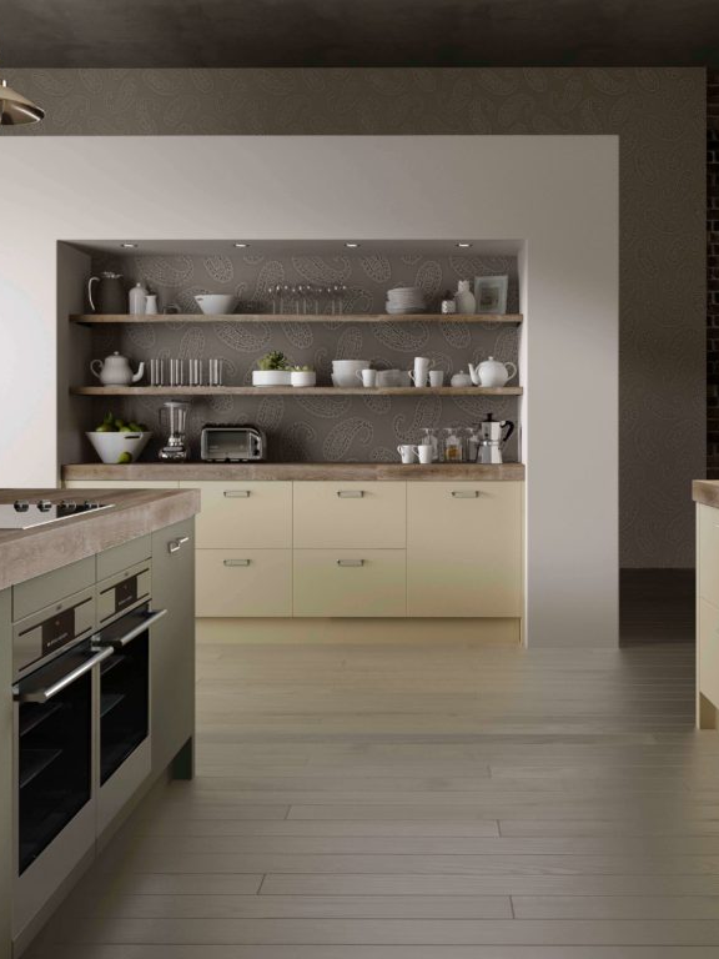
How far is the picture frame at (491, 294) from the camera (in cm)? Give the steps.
Edges: (491, 275), (491, 314)
True size: about 21.9 cm
Size in the image = 314 - 275 = 39 px
Focal length: about 1080 px
Depth = focal length * true size / size in the image = 1080 * 21.9 / 39 = 606.5 cm
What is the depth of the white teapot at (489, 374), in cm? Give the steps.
Edges: (468, 371), (517, 371)
True size: about 26.1 cm
Size in the image = 517 - 468 = 49 px
Depth = focal length * true size / size in the image = 1080 * 26.1 / 49 = 575.3 cm
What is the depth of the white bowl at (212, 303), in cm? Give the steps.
Edges: (194, 302), (234, 302)
True size: about 22.1 cm
Size in the image = 234 - 194 = 40 px
Depth = focal length * true size / size in the image = 1080 * 22.1 / 40 = 596.7 cm
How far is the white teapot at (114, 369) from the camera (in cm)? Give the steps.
Edges: (90, 369), (144, 369)
True size: about 29.9 cm
Size in the image = 144 - 90 = 54 px
Depth = focal length * true size / size in the image = 1080 * 29.9 / 54 = 598.0 cm
